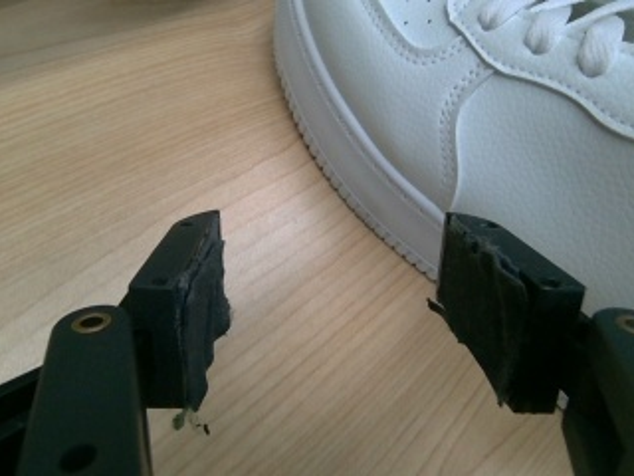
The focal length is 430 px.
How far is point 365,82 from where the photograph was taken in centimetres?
14.8

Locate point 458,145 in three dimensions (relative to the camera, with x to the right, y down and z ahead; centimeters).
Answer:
(4.4, -2.9, 13.7)

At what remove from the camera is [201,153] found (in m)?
0.163

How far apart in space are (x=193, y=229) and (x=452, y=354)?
0.368 ft

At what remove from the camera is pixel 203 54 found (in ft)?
0.602

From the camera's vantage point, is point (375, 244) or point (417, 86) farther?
point (375, 244)

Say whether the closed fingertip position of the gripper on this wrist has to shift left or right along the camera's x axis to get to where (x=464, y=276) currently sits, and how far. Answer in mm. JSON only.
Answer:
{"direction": "right", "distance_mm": 28}

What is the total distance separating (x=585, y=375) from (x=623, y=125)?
78 mm

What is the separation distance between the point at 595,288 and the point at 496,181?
41mm

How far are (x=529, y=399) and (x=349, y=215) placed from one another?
105 mm

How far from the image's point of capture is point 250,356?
13.9 cm

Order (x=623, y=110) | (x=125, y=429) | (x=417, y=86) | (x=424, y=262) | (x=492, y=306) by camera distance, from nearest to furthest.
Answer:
(x=125, y=429), (x=492, y=306), (x=623, y=110), (x=417, y=86), (x=424, y=262)

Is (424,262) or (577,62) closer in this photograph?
(577,62)

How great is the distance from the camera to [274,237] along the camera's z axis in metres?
0.158

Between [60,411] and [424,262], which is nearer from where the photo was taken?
[60,411]

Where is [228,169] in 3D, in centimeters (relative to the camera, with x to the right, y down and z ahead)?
(-3.4, -2.6, 16.4)

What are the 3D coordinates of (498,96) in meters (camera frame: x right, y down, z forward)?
(0.054, -0.043, 0.132)

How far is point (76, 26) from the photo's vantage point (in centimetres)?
17.0

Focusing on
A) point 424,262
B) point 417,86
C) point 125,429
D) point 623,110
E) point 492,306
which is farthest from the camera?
point 424,262

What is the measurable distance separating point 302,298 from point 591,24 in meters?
0.120

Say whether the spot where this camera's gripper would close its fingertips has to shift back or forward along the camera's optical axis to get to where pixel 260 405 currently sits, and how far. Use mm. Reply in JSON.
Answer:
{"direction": "forward", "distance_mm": 22}

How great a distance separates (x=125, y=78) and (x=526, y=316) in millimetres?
164

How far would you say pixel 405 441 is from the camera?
14.3cm

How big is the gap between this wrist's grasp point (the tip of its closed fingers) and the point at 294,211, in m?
0.056

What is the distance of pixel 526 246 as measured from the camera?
0.084m

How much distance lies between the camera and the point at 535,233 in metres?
0.132

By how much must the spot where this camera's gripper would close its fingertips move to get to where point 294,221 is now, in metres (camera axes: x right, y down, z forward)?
(-0.012, -0.008, 0.052)
